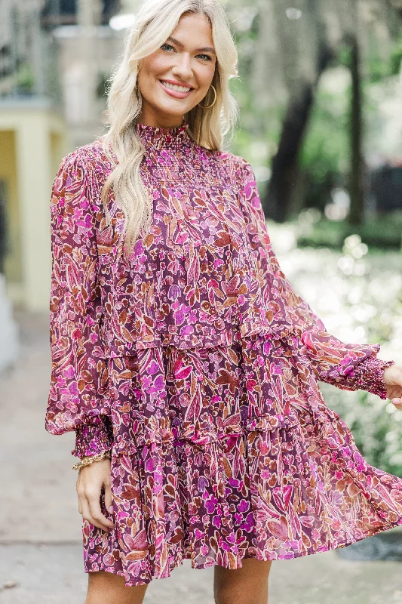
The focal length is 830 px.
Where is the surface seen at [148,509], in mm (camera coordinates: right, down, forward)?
(-128, 510, 2055)

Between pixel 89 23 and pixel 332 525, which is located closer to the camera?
pixel 332 525

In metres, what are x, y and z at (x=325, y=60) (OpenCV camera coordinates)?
(1.86, -3.61, 12.48)

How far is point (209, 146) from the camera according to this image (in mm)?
2455

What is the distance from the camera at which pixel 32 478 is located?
523 cm

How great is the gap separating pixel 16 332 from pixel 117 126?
349 inches

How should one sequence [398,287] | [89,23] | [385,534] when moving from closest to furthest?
[385,534] → [398,287] → [89,23]

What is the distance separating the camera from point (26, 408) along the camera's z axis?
23.8ft

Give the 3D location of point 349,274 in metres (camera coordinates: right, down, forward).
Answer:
(1.43, -0.26, 8.03)

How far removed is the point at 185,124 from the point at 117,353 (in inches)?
29.2

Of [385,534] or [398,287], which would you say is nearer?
[385,534]

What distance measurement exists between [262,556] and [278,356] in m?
0.52

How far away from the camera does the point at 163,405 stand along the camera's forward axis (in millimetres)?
2072

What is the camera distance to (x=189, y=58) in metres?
2.22

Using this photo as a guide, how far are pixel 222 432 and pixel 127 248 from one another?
532mm

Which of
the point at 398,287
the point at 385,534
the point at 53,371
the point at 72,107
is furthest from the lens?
the point at 72,107

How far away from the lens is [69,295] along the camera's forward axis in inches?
82.3

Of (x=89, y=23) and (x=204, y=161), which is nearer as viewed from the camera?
(x=204, y=161)

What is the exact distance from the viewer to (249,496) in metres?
2.19

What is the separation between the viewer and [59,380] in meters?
2.08

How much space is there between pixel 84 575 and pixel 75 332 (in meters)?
2.04

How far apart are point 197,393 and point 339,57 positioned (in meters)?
13.3

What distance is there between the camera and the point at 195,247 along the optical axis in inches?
84.6
